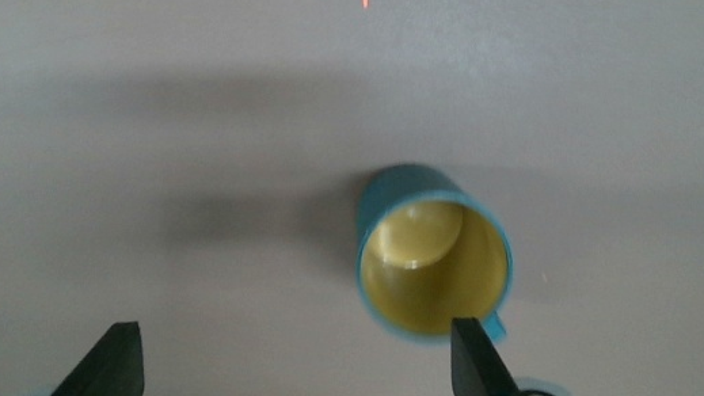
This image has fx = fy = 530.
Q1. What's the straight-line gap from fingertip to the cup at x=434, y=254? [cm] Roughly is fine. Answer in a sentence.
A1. The Euclidean distance from the gripper fingertips to the cup at x=434, y=254 is 22 cm.

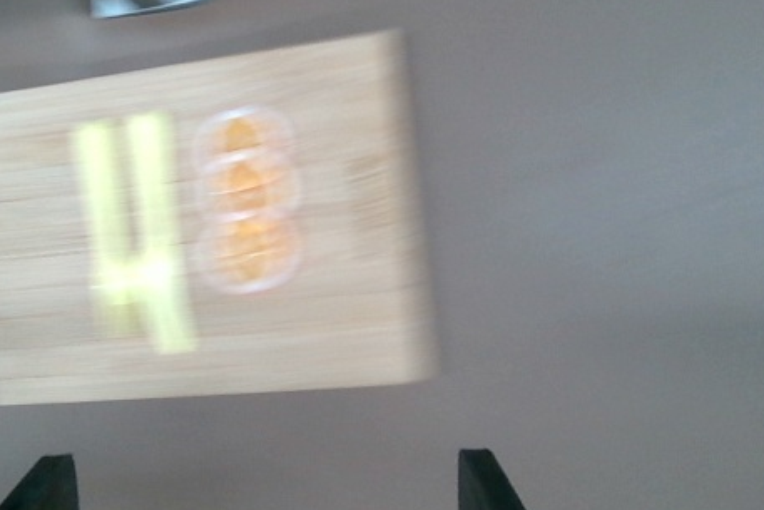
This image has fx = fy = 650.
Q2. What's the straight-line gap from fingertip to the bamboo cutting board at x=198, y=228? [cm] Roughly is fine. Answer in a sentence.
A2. The Euclidean distance from the gripper fingertips to the bamboo cutting board at x=198, y=228 is 31 cm.

